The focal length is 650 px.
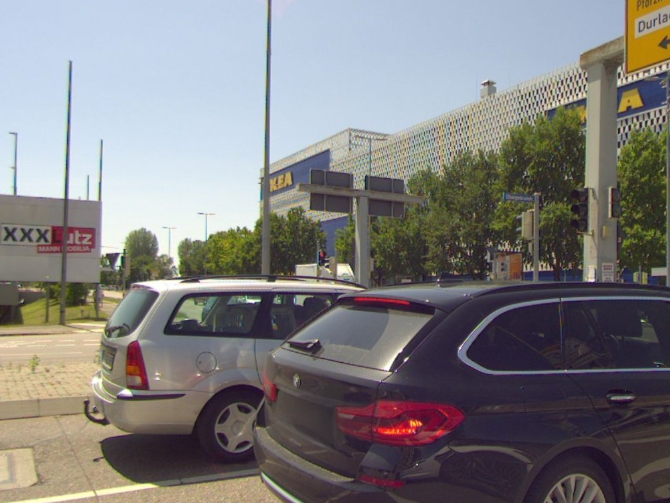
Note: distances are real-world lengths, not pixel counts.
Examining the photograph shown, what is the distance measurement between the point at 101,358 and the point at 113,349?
1.45ft

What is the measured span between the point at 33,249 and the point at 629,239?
41770 millimetres

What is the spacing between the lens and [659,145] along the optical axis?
52469mm

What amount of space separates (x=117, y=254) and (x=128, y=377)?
87.1ft

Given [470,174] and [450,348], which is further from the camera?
[470,174]

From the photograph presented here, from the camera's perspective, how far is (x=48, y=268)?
114 feet

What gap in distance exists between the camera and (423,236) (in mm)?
74479

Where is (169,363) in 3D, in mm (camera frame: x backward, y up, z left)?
(-5149, -840, 1280)

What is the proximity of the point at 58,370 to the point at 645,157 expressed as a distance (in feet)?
170

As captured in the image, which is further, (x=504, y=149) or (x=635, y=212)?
(x=504, y=149)

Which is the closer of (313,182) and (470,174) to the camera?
(313,182)

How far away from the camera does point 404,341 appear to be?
303cm

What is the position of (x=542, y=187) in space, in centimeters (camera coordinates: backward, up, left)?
(-6306, 598, -2027)

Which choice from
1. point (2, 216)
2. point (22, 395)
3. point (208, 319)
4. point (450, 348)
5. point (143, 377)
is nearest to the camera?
point (450, 348)

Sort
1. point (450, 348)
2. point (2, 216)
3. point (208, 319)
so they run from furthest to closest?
point (2, 216) → point (208, 319) → point (450, 348)

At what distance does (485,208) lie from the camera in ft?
259

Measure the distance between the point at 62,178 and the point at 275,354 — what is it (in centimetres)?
2926

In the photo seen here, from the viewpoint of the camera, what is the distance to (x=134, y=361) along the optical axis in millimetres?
5043

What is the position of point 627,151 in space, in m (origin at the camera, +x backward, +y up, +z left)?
(-55.01, 8.23, -25.06)

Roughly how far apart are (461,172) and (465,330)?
73966 mm

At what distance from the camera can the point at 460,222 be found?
231ft

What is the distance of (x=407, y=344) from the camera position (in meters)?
3.07

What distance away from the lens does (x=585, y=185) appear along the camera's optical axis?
12.2m
